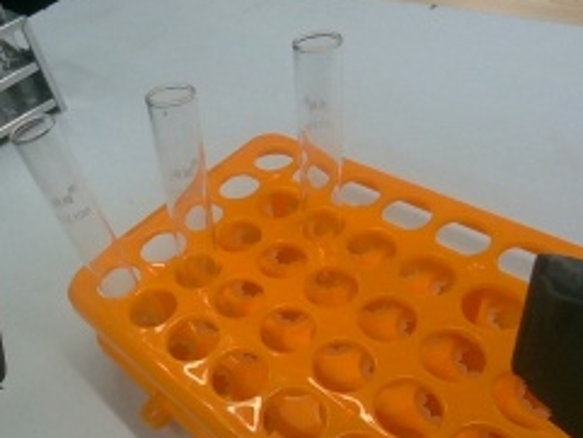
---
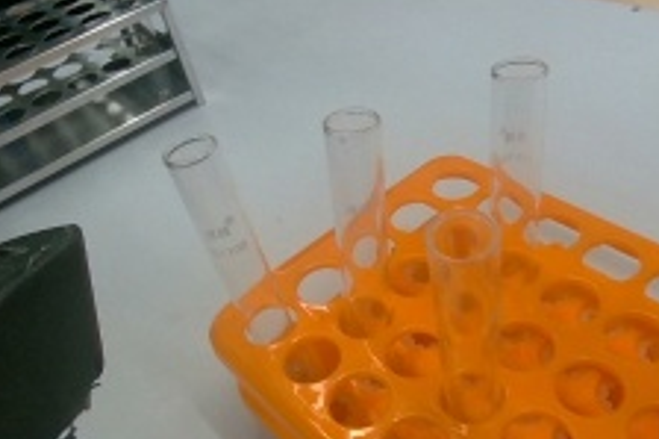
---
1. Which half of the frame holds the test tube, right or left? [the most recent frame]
left
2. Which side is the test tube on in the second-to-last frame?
left
